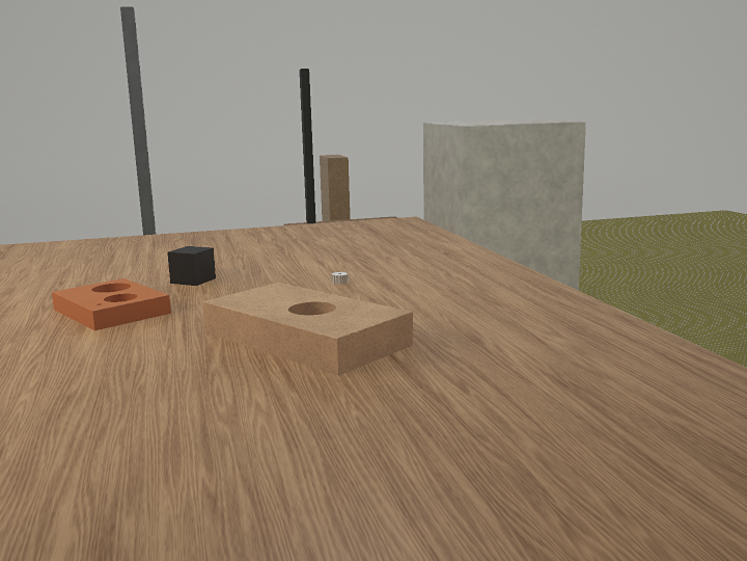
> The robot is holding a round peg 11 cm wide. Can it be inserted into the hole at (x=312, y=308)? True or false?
false
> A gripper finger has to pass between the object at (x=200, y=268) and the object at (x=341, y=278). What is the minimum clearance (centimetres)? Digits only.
18
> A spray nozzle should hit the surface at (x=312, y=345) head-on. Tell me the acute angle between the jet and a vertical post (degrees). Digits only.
90
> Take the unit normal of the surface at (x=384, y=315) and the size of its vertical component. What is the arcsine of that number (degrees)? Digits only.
89
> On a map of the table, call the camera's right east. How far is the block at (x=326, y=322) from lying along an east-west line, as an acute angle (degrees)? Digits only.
42
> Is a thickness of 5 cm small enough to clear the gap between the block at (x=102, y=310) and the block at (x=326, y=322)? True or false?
true
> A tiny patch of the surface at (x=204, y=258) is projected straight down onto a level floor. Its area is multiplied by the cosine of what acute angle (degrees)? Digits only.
90
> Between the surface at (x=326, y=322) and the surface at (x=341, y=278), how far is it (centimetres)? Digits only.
31
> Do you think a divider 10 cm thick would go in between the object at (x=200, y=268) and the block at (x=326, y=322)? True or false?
true
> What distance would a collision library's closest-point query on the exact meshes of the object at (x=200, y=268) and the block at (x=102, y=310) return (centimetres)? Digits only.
8
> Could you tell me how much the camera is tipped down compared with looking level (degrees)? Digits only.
14
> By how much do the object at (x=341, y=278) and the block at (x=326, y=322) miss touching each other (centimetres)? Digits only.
15
